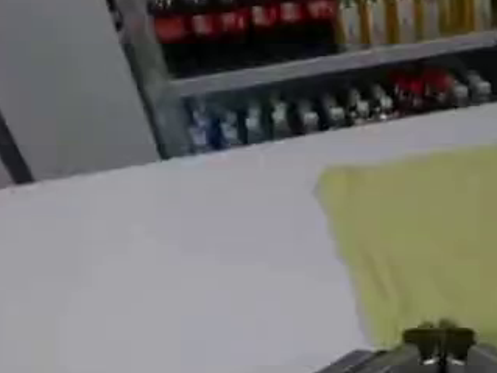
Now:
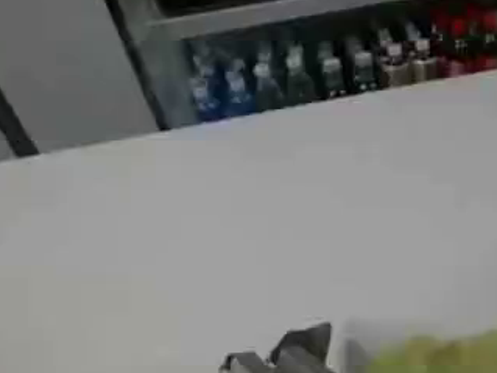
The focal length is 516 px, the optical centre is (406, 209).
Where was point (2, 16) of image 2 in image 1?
[25, 77]
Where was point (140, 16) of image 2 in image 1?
[154, 78]
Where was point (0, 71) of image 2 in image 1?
[17, 124]
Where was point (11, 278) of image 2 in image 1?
[107, 230]
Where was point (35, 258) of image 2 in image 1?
[119, 220]
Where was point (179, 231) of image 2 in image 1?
[210, 204]
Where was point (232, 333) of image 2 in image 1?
[247, 246]
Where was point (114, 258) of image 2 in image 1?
[171, 218]
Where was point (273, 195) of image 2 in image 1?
[268, 185]
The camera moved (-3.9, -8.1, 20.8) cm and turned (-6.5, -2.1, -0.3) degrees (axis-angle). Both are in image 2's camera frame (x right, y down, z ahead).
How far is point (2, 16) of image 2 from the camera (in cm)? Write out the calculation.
Same point in image 1: (25, 77)
Lens distortion: too large to triangulate
Depth by eye ≈ 145.7 cm
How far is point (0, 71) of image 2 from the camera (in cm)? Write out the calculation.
Same point in image 1: (17, 124)
Lens distortion: too large to triangulate
Depth by eye ≈ 154.0 cm
